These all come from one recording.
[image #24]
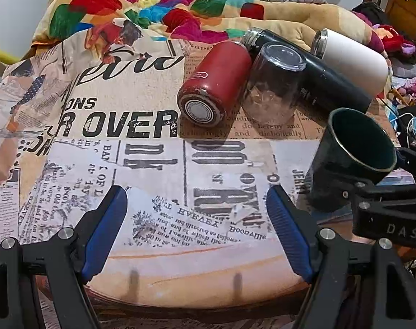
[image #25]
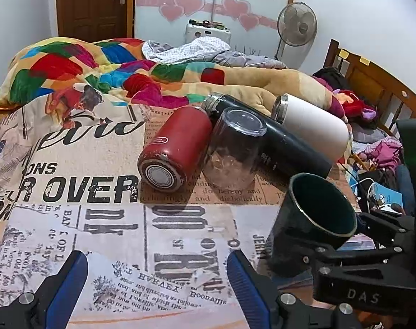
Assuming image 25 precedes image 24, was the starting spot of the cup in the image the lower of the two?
yes

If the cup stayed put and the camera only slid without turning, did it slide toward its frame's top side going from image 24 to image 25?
yes

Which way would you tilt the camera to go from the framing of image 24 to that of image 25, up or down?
up

